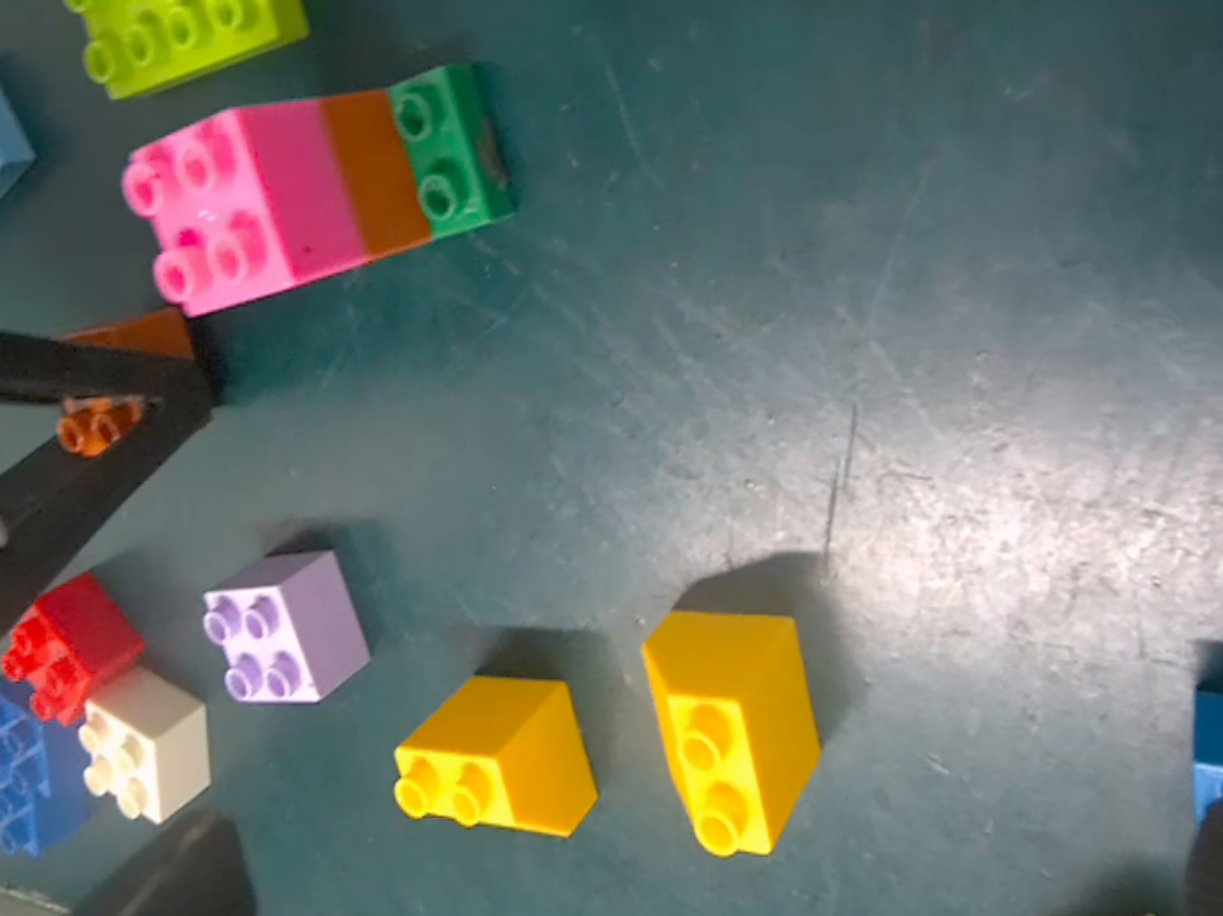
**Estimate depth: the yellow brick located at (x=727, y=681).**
Roughly 19.1 cm.

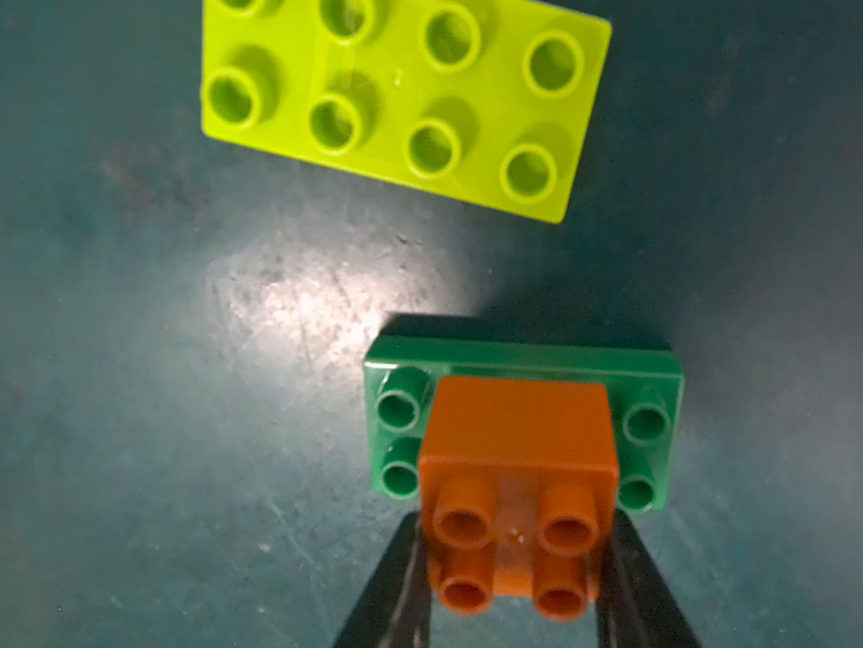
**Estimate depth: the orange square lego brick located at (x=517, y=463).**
Roughly 7.7 cm.

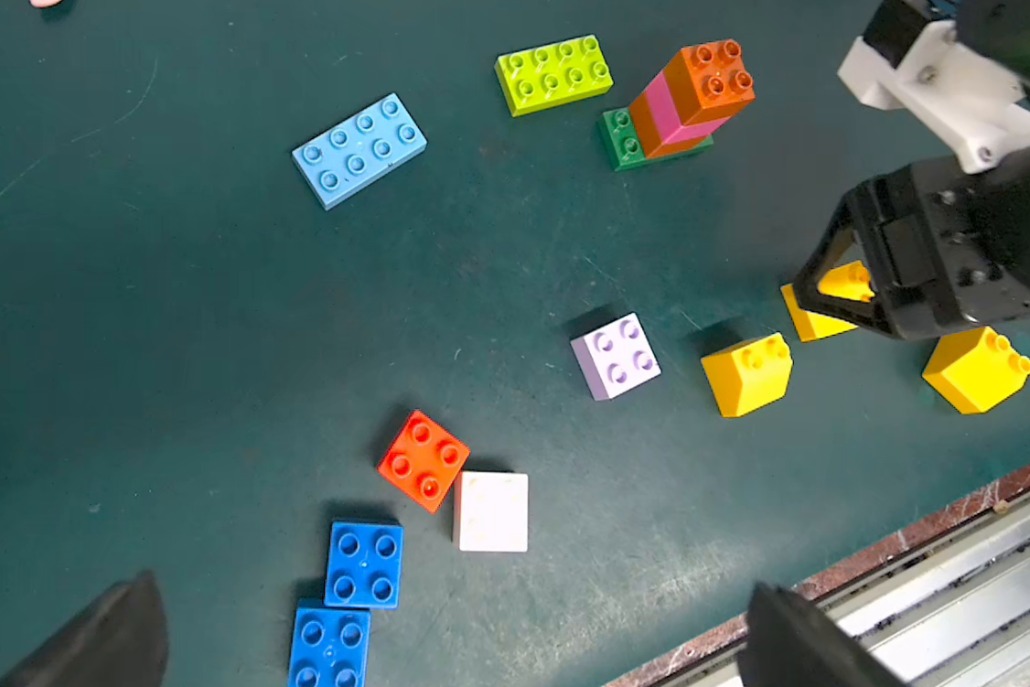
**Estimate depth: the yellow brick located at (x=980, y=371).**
Roughly 33.9 cm.

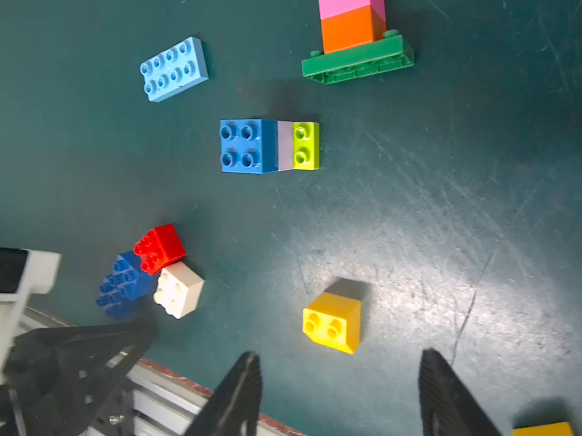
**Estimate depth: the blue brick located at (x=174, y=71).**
Roughly 27.6 cm.

